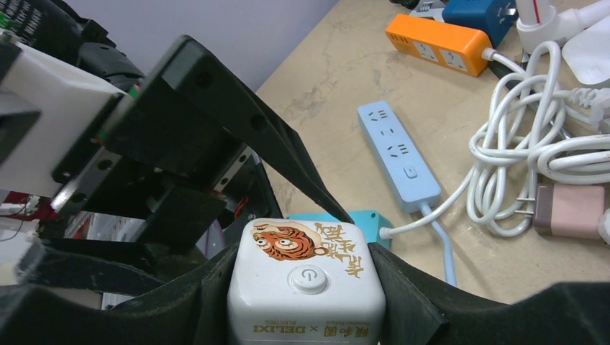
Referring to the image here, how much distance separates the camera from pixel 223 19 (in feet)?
2.151

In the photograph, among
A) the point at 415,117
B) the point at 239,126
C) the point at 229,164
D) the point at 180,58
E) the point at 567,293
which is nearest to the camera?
the point at 567,293

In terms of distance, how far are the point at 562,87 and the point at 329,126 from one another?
0.311 meters

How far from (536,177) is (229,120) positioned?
0.960 ft

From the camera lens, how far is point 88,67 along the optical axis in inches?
7.06

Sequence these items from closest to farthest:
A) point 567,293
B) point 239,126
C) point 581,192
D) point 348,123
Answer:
1. point 567,293
2. point 239,126
3. point 581,192
4. point 348,123

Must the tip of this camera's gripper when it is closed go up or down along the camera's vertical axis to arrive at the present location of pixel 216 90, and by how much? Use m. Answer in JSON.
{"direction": "up", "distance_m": 0.063}

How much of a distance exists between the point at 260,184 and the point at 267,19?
38.7 centimetres

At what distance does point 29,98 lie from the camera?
0.113 meters

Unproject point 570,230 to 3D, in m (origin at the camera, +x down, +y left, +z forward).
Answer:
(0.044, -0.213, 0.253)

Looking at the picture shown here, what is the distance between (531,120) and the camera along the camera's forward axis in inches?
12.86

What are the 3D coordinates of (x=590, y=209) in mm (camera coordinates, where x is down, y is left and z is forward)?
(26, -225, 248)

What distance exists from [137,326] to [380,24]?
59.5 centimetres

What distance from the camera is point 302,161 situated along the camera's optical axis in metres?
0.205

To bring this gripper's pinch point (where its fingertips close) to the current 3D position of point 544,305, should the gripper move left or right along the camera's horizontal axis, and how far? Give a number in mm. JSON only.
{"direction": "right", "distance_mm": 35}

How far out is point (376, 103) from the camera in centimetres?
43.4

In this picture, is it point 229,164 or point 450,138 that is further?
point 450,138

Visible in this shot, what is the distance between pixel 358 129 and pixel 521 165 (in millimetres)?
227

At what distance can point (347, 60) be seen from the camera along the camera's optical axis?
56.9 centimetres

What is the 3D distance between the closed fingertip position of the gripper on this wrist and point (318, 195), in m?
0.029

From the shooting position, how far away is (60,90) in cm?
11.8

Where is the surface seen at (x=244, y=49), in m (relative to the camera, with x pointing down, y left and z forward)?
(-0.290, 0.152, 0.709)

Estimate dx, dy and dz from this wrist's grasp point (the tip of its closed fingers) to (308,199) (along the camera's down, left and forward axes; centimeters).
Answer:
(0.9, 0.2, 34.3)

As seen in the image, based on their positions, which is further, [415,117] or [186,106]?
[415,117]

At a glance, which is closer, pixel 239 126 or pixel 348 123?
pixel 239 126

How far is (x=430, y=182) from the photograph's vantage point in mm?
346

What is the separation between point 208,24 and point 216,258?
26.38 inches
